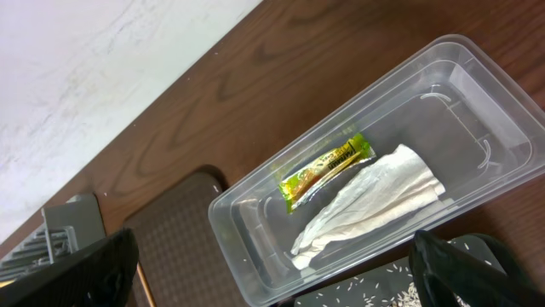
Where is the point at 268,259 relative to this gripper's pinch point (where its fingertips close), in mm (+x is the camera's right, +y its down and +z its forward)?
(-2, 121, 306)

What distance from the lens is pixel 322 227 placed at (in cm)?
33.8

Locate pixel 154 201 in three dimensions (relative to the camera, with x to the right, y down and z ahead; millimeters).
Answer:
(-220, 94, 526)

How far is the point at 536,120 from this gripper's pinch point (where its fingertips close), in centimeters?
22.5

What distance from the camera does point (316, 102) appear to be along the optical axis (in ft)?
1.28

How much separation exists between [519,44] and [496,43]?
2.0 centimetres

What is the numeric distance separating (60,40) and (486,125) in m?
0.53

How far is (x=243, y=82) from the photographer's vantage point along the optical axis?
45.3cm

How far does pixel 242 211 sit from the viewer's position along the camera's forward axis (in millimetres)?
416

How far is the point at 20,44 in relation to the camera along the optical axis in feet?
1.14

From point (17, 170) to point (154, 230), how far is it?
315 millimetres

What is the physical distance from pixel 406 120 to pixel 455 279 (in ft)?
0.94

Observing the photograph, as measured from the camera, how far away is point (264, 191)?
408 millimetres

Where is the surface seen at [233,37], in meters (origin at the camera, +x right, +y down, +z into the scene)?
(-0.062, -0.196, 0.469)

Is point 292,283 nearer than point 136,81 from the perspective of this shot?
Yes

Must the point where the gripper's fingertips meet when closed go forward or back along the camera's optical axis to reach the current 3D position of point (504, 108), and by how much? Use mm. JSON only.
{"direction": "forward", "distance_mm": 129}

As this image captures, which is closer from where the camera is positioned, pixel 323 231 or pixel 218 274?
pixel 323 231

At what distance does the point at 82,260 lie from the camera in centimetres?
6.8

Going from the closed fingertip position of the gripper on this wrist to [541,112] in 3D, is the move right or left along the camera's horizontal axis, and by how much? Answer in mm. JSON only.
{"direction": "right", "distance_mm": 193}

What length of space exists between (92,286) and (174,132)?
47.0 centimetres

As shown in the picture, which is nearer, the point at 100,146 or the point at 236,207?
the point at 236,207

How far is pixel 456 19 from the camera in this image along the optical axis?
319mm

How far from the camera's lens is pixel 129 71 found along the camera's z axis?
0.46m

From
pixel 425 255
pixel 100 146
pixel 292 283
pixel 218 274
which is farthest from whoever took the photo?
pixel 100 146

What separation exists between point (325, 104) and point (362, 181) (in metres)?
0.12

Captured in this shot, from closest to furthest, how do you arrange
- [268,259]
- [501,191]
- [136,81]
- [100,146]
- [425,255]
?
[425,255] → [501,191] → [268,259] → [136,81] → [100,146]

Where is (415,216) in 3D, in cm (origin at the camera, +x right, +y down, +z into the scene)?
(16.3, 7.2, 30.9)
